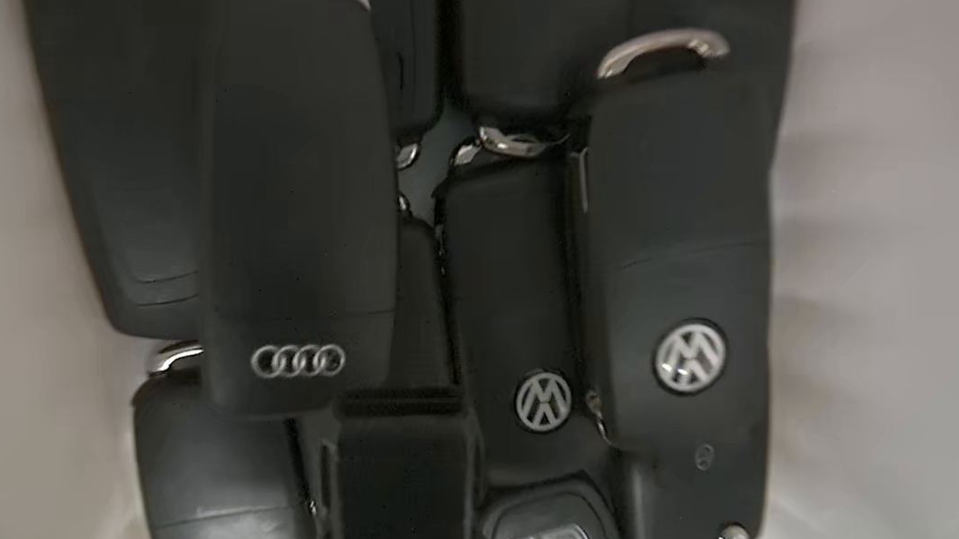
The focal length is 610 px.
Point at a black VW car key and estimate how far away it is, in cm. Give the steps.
Pixel: (679, 142)
Edges: (580, 294), (768, 294)
Apparent size = 768 − 580 = 188 px
Actual size ≈ 3.3 cm
Depth = focal length × actual size / apparent size = 610 × 3.3 / 188 = 10.7 cm
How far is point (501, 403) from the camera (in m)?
0.12
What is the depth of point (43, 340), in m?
0.11
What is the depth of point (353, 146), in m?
0.10
